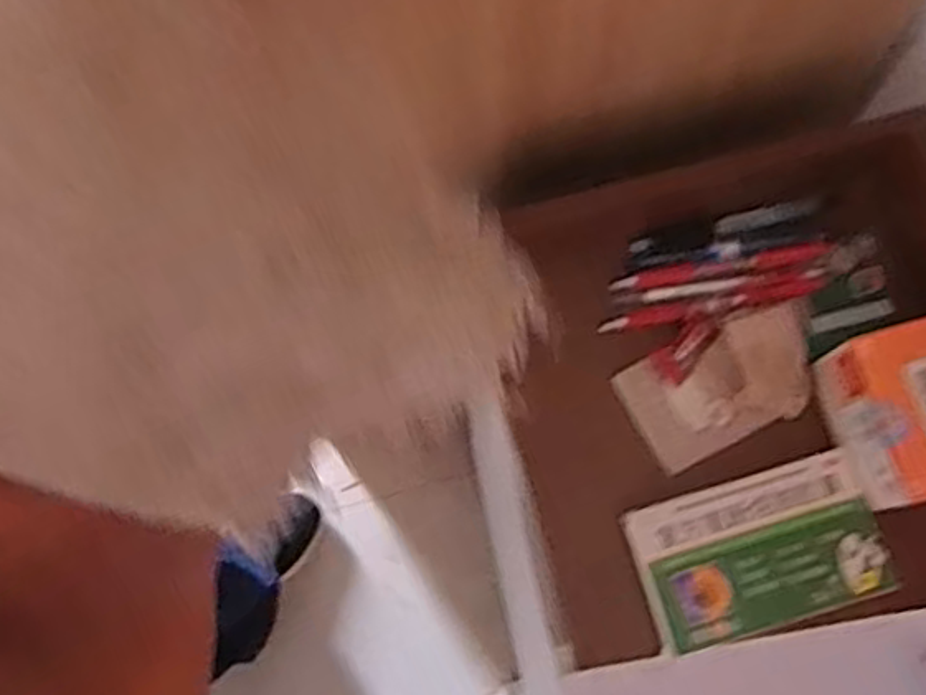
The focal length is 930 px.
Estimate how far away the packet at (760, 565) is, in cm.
54.9
